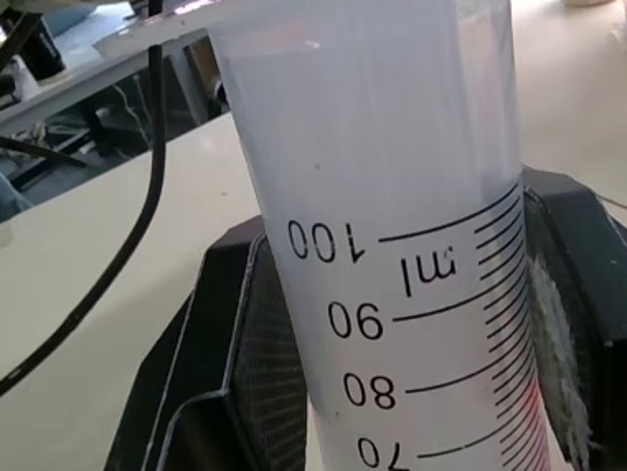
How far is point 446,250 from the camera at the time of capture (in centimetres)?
7.2

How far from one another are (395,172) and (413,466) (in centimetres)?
3.9

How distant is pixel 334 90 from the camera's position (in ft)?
0.221

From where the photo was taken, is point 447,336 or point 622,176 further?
point 622,176

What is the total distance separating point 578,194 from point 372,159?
26 mm

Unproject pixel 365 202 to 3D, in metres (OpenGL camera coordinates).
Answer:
(0.006, 0.004, -0.071)

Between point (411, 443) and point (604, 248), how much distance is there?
0.111ft

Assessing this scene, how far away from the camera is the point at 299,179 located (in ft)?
0.238

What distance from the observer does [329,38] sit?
0.066 m

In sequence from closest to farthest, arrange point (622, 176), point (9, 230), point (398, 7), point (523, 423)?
point (398, 7) < point (523, 423) < point (622, 176) < point (9, 230)

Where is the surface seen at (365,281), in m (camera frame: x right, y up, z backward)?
(0.006, -0.005, -0.074)

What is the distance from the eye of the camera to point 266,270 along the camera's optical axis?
80 millimetres

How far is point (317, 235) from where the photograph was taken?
0.241ft

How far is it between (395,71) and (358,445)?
0.157ft

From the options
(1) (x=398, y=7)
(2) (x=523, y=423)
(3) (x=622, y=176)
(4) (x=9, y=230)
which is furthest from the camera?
(4) (x=9, y=230)

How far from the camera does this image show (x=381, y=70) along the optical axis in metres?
0.066

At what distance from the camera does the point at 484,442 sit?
0.083 metres

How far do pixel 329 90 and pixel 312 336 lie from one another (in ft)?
0.099

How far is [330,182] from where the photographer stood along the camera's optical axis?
0.233 feet

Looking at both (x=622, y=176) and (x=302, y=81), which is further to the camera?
(x=622, y=176)

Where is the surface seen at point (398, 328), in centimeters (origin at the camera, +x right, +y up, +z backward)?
(1.0, -1.0, -7.5)

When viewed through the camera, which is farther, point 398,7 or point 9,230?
point 9,230
